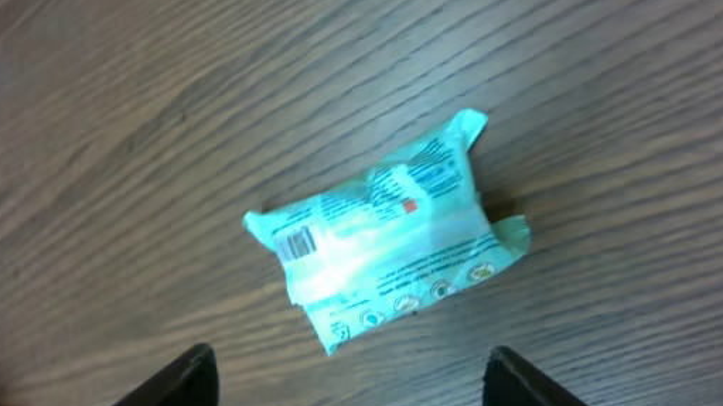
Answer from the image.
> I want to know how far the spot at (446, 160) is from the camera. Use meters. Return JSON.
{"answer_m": 0.191}
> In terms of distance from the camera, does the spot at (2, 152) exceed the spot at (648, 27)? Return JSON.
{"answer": true}
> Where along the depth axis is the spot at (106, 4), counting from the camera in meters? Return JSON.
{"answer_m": 0.252}
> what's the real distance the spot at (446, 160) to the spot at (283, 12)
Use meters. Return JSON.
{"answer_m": 0.116}
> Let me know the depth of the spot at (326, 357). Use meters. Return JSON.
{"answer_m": 0.255}
